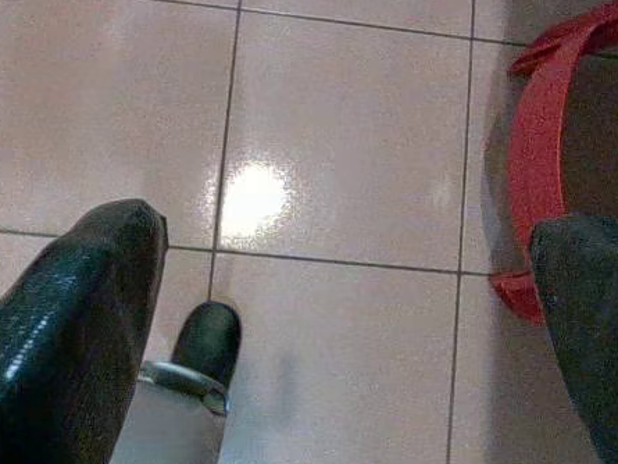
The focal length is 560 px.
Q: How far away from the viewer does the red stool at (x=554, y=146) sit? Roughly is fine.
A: approximately 52 centimeters
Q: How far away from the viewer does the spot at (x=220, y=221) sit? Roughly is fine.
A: approximately 65 centimeters
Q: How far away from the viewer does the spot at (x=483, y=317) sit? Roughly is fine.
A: approximately 68 centimeters
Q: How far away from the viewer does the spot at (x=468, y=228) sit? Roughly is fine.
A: approximately 69 centimeters
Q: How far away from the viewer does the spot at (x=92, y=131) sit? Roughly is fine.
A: approximately 63 centimeters
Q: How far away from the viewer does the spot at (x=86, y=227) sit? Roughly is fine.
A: approximately 8 centimeters
